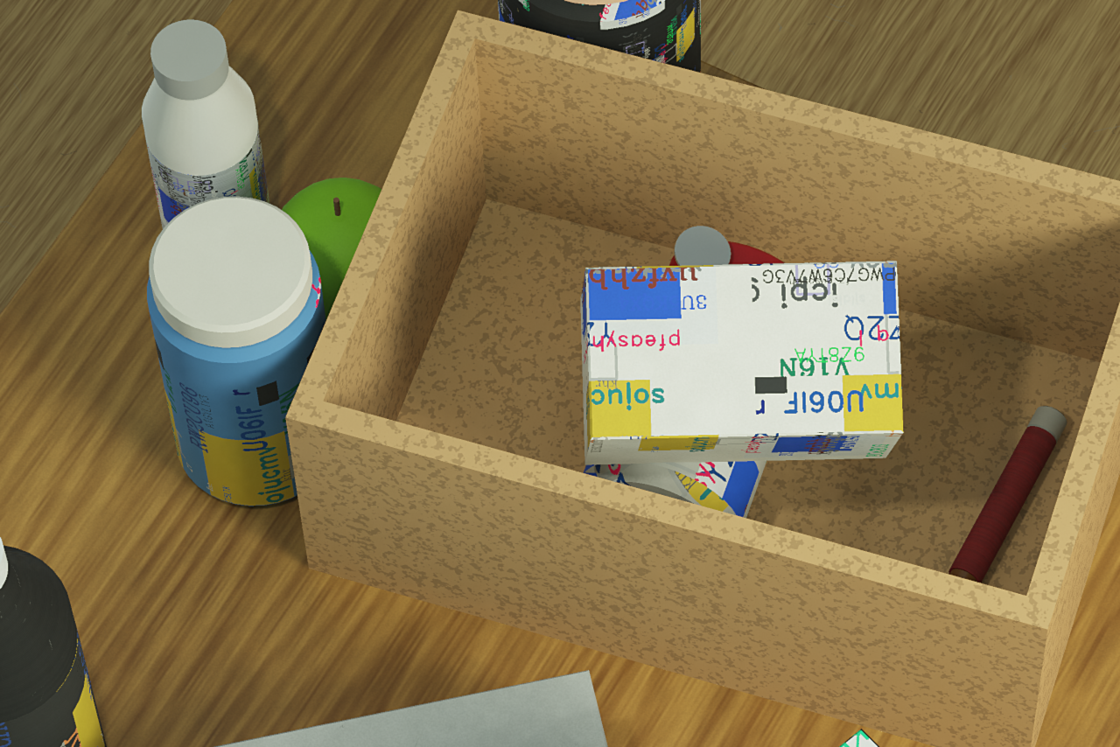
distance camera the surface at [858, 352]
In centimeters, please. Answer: about 168 centimetres
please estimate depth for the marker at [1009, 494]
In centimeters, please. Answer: about 179 centimetres
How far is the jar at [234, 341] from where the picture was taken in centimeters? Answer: about 171 centimetres
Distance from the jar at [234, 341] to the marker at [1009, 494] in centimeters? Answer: about 32 centimetres
